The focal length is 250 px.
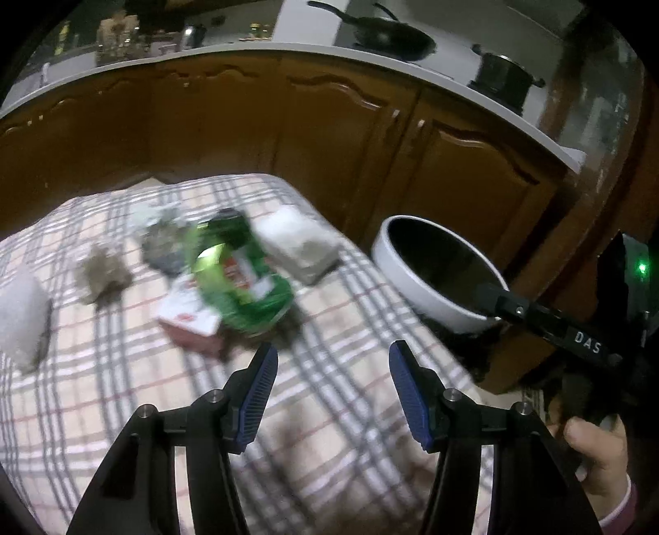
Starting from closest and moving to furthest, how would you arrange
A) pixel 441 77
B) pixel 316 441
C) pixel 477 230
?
pixel 316 441, pixel 441 77, pixel 477 230

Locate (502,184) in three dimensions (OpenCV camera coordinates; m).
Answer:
(0.460, -0.247, 0.553)

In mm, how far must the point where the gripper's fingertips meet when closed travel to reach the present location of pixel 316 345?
83

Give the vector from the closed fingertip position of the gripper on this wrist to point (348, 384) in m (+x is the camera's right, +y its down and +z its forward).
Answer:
(0.015, 0.048, 0.058)

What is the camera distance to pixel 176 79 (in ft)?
2.553

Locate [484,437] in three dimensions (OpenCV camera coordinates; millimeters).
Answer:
(48, 50, 59)

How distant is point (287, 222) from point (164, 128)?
126.7cm

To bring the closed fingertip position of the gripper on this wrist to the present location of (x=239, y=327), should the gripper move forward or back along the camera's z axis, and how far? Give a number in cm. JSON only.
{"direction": "forward", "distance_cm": 3.7}

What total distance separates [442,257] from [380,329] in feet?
0.772

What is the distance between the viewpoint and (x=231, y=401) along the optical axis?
72 millimetres

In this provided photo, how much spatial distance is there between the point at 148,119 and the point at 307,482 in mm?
1508

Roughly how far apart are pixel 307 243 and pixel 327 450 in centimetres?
17.9

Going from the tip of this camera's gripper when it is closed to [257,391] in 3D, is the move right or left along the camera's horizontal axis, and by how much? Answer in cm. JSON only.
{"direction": "left", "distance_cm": 2.5}

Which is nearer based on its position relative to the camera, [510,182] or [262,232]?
[262,232]

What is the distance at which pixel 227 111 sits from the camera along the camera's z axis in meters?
0.796

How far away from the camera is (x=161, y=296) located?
20.0 centimetres

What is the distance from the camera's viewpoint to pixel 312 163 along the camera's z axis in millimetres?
781

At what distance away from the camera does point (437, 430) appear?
62mm

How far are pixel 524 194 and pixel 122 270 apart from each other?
2.718ft

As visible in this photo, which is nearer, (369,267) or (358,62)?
(369,267)

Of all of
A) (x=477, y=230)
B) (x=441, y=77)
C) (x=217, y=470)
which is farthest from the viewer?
(x=477, y=230)

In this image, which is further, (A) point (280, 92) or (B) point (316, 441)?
(A) point (280, 92)

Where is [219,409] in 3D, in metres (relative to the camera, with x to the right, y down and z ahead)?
(-0.034, 0.041, 0.068)

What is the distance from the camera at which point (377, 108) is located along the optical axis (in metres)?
0.596

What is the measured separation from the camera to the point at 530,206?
540 millimetres

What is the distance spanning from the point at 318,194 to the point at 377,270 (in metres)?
0.620

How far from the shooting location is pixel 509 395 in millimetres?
827
